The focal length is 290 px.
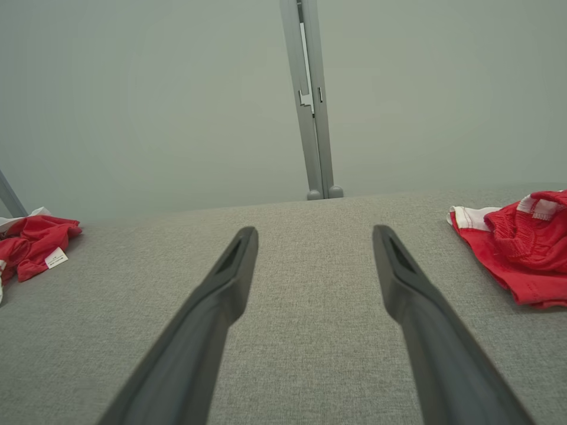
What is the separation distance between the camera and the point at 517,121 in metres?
0.59

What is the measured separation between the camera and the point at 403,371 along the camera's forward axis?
0.19m

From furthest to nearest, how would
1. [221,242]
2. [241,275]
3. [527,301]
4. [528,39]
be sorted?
[528,39] > [221,242] > [527,301] > [241,275]

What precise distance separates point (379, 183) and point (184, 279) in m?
0.55

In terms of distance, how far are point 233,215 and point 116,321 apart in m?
0.20

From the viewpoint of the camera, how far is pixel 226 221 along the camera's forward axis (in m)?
0.43

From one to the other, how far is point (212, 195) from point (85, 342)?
55.2 cm

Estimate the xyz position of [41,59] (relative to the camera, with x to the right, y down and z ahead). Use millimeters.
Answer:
(-553, -349, 672)

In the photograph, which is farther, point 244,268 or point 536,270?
point 536,270

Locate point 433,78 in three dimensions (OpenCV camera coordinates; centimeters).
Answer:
(31.1, -28.0, 57.5)

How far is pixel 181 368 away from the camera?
0.06m

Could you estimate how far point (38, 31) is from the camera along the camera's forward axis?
0.64 m

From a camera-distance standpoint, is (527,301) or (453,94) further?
(453,94)

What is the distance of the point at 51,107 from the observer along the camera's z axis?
28.55 inches

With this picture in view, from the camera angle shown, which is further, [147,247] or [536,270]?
[147,247]

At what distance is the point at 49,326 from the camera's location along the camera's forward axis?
29.6cm

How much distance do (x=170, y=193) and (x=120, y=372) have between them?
0.63m

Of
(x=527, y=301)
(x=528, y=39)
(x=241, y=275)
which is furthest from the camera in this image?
(x=528, y=39)

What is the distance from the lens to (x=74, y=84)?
690mm

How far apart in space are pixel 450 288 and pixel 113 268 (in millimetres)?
372

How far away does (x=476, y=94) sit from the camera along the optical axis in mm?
572

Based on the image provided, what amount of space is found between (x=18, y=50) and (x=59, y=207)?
16.32 inches

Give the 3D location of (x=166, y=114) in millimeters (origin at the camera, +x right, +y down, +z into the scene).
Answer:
(-274, -231, 702)
